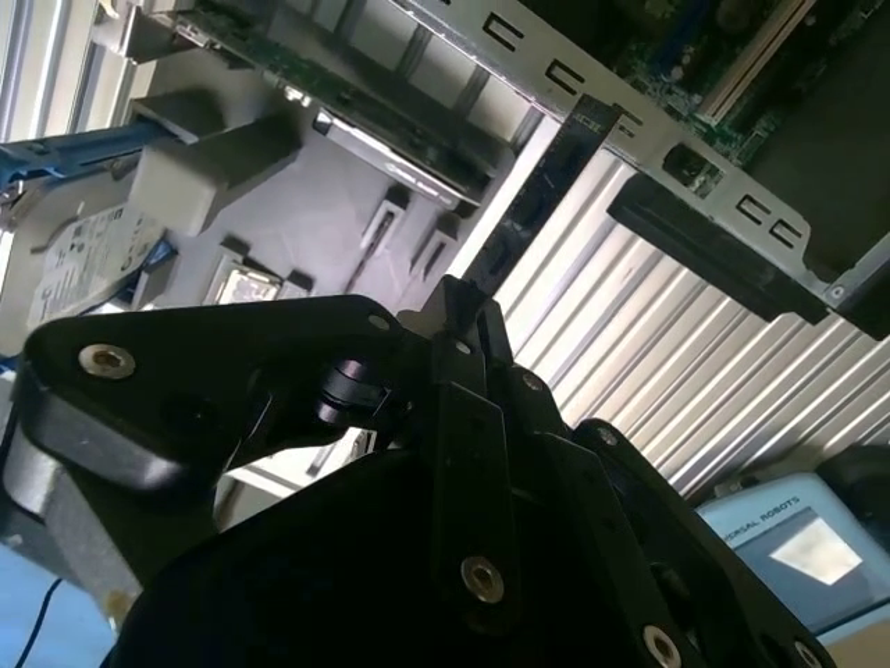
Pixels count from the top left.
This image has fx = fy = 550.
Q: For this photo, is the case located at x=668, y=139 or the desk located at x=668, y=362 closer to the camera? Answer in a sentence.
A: Of the desk located at x=668, y=362 and the case located at x=668, y=139, the one nearer the lens is the case.
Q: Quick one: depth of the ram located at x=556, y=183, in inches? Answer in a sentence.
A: Relative to the camera, the ram located at x=556, y=183 sits at a depth of 5.5 in.
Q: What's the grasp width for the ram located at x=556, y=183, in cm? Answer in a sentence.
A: Side to side, the width of the ram located at x=556, y=183 is about 1.0 cm.
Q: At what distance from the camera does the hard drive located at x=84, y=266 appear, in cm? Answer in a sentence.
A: The hard drive located at x=84, y=266 appears at a camera distance of 27.6 cm.
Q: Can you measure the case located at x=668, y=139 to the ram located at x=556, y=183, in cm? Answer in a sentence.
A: From the case located at x=668, y=139 to the ram located at x=556, y=183 it is 5.3 cm.
